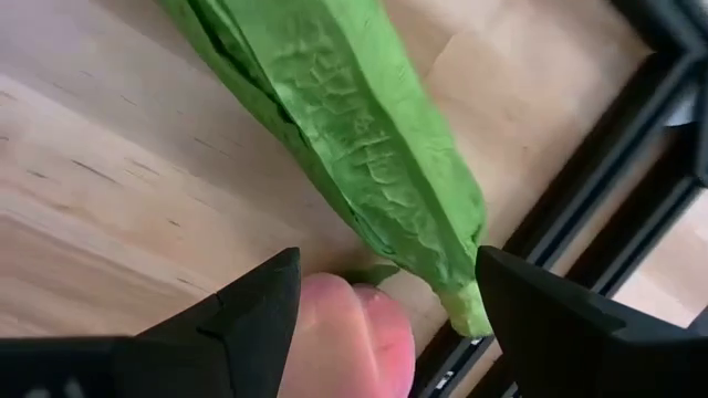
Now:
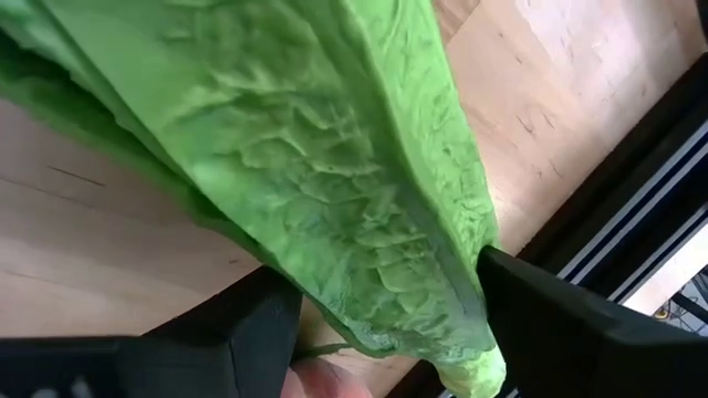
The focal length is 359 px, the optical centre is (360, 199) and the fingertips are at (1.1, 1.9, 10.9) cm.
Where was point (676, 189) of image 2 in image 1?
[649, 161]
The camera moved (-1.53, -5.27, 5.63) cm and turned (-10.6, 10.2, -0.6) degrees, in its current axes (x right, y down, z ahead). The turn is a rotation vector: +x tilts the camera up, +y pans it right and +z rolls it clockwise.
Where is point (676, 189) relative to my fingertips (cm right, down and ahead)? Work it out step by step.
Match in image 1: (649, 161)
Lens distortion: small
Without the rotation = (649, 161) rotated by (10.6, -10.2, 0.6) degrees = (564, 103)
Parallax in x = 564 - 676 = -112 px
Pixels from centre = 564 - 360 = 204 px
Depth = (focal length * move right - pixels from centre * move ahead) / parallax = (359 * (-1.53) - 204 * 5.63) / (-112) = (-549.27 - 1148.52) / (-112) = -1697.79 / (-112) = 15.2 cm
Right of the camera ~ 13.6 cm
Down from the camera ~ -0.4 cm
From the fingertips = (right, down, depth) - fingertips = (13.6, -0.4, 15.2) - (1.1, 1.9, 10.9) = (12.5, -2.3, 4.3) cm
Between the fingers? no
